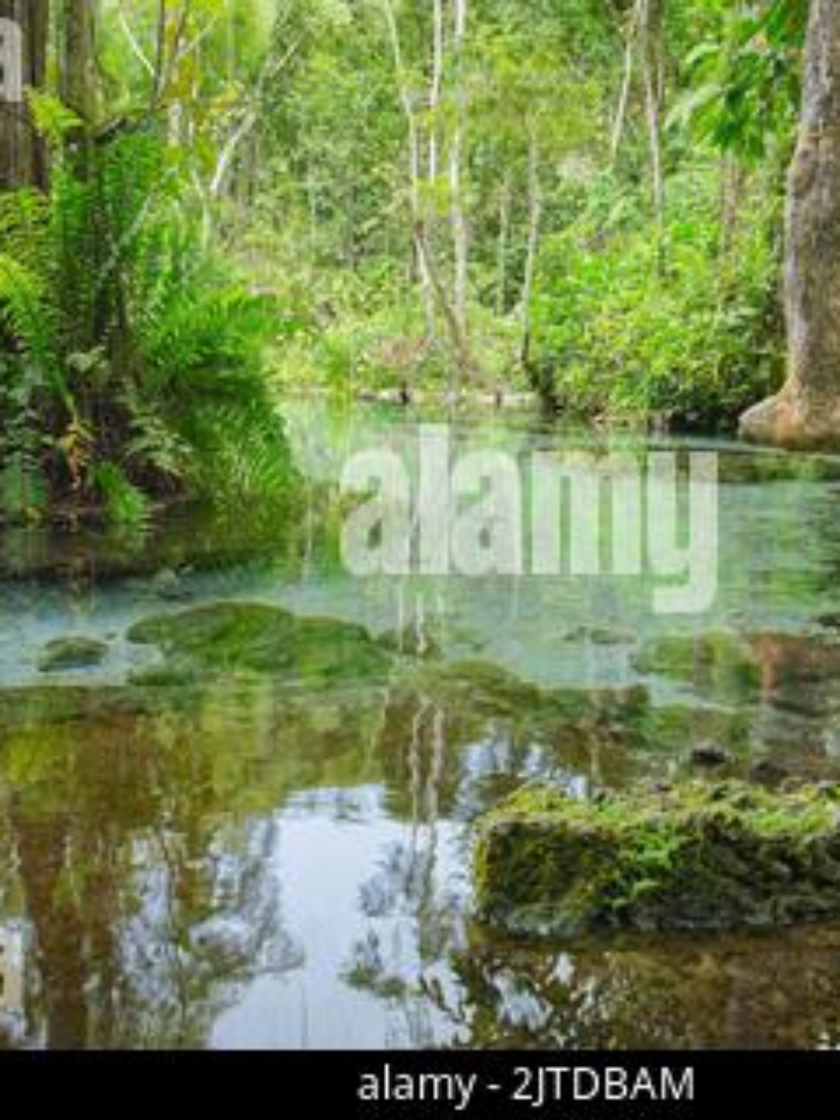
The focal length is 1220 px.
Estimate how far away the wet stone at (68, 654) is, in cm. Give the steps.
Edge pixels: (37, 658), (108, 648)
Actual size ≈ 20.9 cm
Apparent size = √((108 - 37)² + (658 - 648)²) = 72 px
Depth = focal length × actual size / apparent size = 1220 × 20.9 / 72 = 354.1 cm
